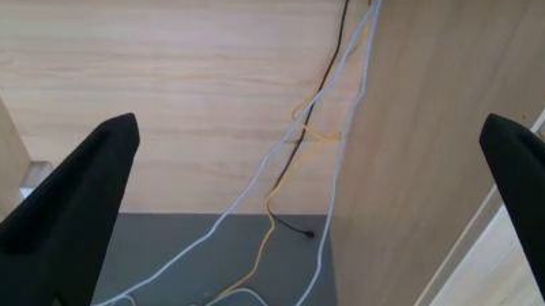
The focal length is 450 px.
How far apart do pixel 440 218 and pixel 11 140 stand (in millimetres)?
868

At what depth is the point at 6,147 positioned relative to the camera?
93.8 centimetres

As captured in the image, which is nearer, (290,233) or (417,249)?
(417,249)

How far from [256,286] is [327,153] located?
363 mm

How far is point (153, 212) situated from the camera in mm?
1201

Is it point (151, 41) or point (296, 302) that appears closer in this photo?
point (151, 41)

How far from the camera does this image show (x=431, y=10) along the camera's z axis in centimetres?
56.0

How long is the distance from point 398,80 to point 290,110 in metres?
0.306

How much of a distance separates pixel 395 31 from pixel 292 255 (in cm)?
64.5

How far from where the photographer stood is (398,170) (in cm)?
67.3

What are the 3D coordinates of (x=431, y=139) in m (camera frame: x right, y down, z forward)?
(0.198, -0.016, 0.555)

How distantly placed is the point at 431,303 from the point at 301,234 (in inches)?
24.10

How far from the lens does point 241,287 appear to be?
3.540ft

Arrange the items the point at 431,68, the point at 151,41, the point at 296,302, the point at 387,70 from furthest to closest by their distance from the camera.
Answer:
the point at 296,302 > the point at 151,41 > the point at 387,70 > the point at 431,68

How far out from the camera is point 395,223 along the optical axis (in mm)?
678

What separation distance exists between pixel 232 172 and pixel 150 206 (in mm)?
266

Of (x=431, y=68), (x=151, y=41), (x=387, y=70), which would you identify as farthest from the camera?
(x=151, y=41)

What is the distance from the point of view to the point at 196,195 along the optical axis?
3.794 feet

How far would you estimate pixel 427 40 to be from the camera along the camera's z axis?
56.8 centimetres

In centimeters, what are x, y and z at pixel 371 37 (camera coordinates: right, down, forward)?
(17.0, -19.8, 76.6)

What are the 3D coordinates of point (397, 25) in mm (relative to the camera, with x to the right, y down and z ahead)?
(189, -192, 672)

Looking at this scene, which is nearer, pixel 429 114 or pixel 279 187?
pixel 429 114

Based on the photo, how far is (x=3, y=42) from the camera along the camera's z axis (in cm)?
82.0
